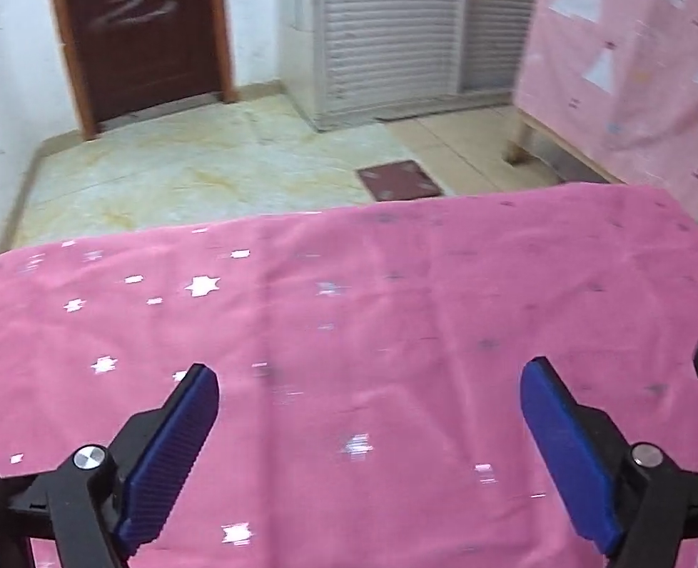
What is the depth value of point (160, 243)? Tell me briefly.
Looking through the camera, point (160, 243) is about 0.273 m away.
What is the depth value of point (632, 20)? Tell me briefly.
Looking through the camera, point (632, 20) is about 0.985 m away.
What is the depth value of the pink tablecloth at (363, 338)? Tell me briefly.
Looking through the camera, the pink tablecloth at (363, 338) is about 0.224 m away.
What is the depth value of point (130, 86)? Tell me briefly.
Looking through the camera, point (130, 86) is about 1.970 m away.
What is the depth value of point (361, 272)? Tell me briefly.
Looking through the camera, point (361, 272) is about 0.256 m away.
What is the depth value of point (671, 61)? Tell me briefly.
Looking through the camera, point (671, 61) is about 0.939 m away.
